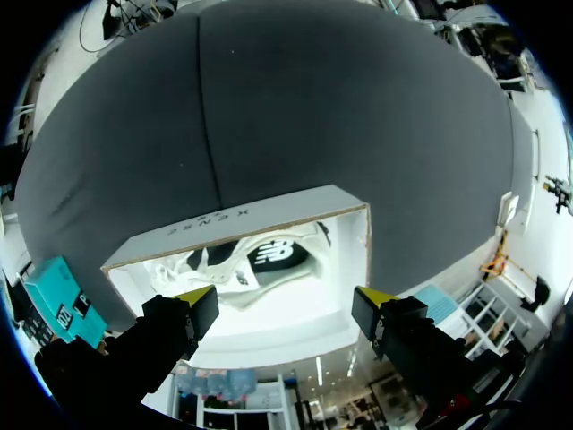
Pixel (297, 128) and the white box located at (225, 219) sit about 15.8 centimeters from each other.
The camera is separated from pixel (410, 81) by 22.5 centimeters.
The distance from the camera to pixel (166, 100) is 19.7 centimeters.
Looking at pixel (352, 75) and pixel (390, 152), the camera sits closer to pixel (352, 75).
